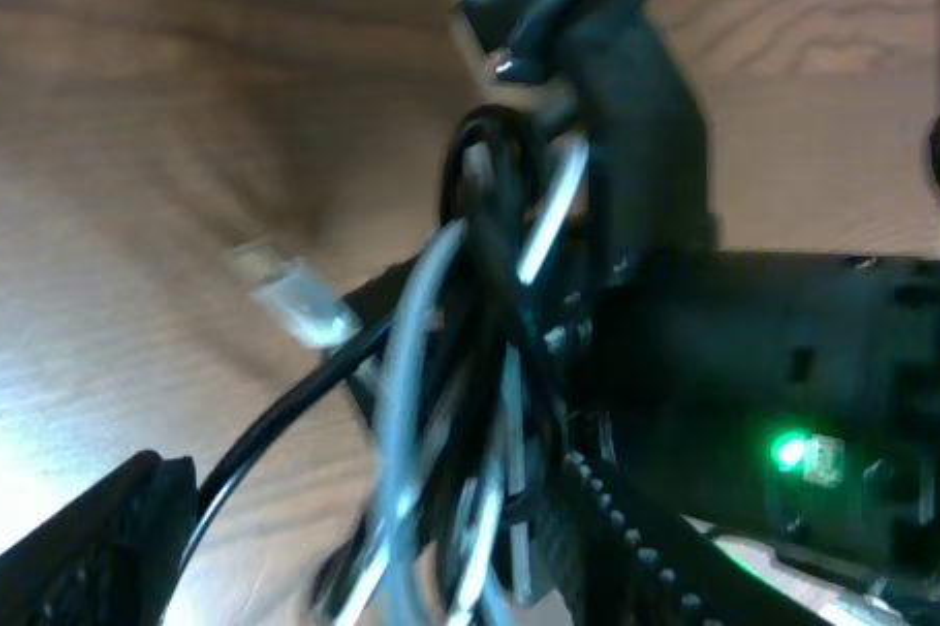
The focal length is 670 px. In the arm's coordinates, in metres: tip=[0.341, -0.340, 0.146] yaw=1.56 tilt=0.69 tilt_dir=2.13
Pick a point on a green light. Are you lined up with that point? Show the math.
Green light: pixel (798, 457)
Going straight down, the gripper lands at: (101, 315)
Gap right in the image ≈ 0.061 m
Gap up in the image ≈ 0.002 m
Image right, in the arm's axes = (cos(yaw), sin(yaw)) = (cos(1.56), sin(1.56)) = (0.011, 1.000)
Image up, in the arm's axes = (-sin(yaw), cos(yaw)) = (-1.000, 0.011)
Move = gap right × image right + gap up × image up = 0.061 × (0.011, 1.000) + 0.002 × (-1.000, 0.011) = (-0.001, 0.061) m
Target = tip + move = (0.341, -0.340) + (-0.001, 0.061) = (0.340, -0.279) m
Distance to move = √((-0.001)² + 0.061²) = 0.061 m
Lined up (within 0.02 m)? 0.061 ≥ 0.02, so no
